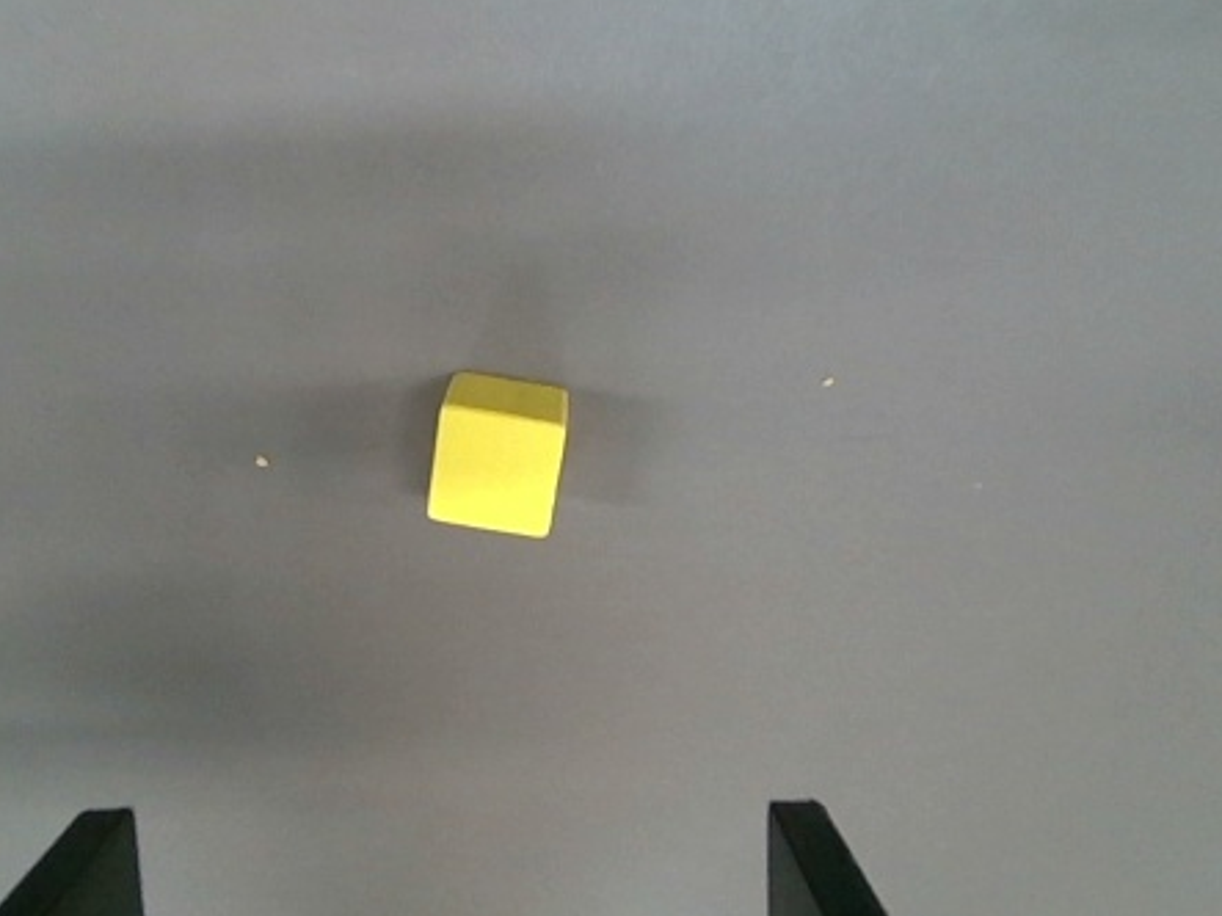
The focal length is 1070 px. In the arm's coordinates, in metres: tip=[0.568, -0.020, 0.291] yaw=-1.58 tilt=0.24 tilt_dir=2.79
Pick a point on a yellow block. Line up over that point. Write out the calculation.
Yellow block: at (503, 429)
Where the gripper would land: (549, 338)
Offset right in the image ≈ -0.015 m
Offset up in the image ≈ -0.023 m
Image right, in the arm's axes = (cos(yaw), sin(yaw)) = (cos(-1.58), sin(-1.58)) = (-0.009, -1.000)
Image up, in the arm's axes = (-sin(yaw), cos(yaw)) = (1.000, -0.009)
Move = offset right * image right + offset up * image up = -0.015 * (-0.009, -1.000) + (-0.023) * (1.000, -0.009) = (-0.023, 0.015) m
Target = tip + move = (0.568, -0.020) + (-0.023, 0.015) = (0.545, -0.005) m
Distance to move = sqrt((-0.023)^2 + 0.015^2) = 0.027 m
Lined up to begin with (within 0.02 m)? 0.027 >= 0.02, so no
